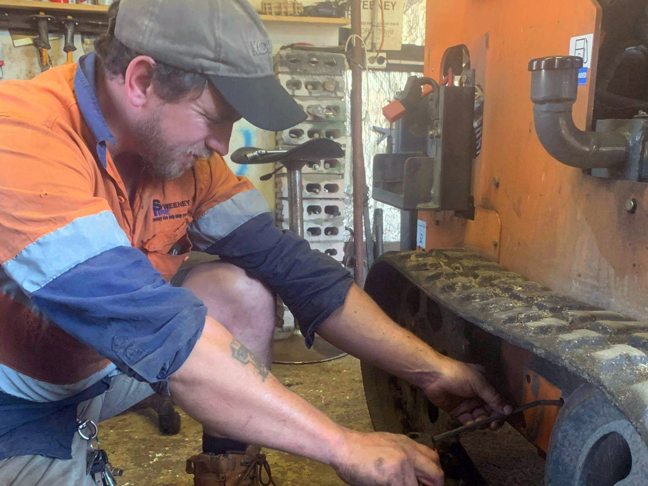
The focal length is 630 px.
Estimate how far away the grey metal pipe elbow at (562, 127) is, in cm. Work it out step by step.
Edges: (537, 58), (599, 168)
Real size ≈ 22.6 cm
Size in pixels = √((599 - 537)² + (168 - 58)²) = 126 px
Depth = focal length × real size / size in pixels = 630 × 22.6 / 126 = 113.0 cm
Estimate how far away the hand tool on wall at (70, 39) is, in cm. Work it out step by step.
Edges: (69, 15), (70, 62)
Real size ≈ 26.7 cm
Size in pixels = √((70 - 69)² + (62 - 15)²) = 47 px
Depth = focal length × real size / size in pixels = 630 × 26.7 / 47 = 357.9 cm
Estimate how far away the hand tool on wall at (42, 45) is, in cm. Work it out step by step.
Edges: (43, 12), (42, 71)
Real size ≈ 33.9 cm
Size in pixels = √((43 - 42)² + (71 - 12)²) = 59 px
Depth = focal length × real size / size in pixels = 630 × 33.9 / 59 = 362.0 cm
